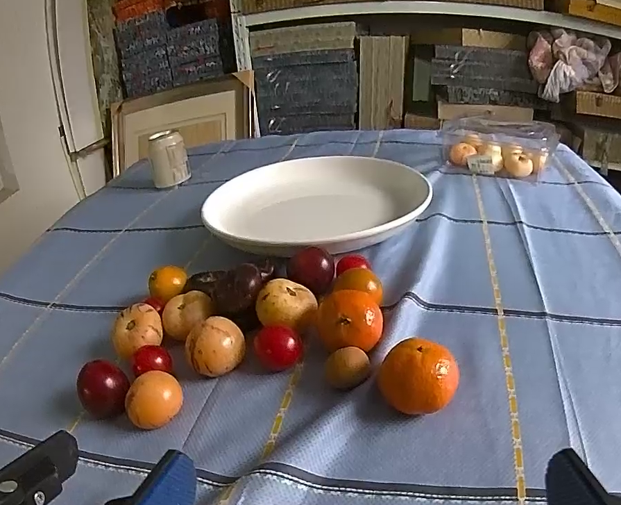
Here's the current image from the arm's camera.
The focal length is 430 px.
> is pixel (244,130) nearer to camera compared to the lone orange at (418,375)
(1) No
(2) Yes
1
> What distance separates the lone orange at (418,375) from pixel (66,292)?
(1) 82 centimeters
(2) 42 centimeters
2
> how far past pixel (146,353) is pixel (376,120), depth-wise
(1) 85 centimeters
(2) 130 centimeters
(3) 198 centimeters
2
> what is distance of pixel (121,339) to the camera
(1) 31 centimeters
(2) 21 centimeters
1
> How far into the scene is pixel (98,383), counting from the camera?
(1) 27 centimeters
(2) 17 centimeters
1
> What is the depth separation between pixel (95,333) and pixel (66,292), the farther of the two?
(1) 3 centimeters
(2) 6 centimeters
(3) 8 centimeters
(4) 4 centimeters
3
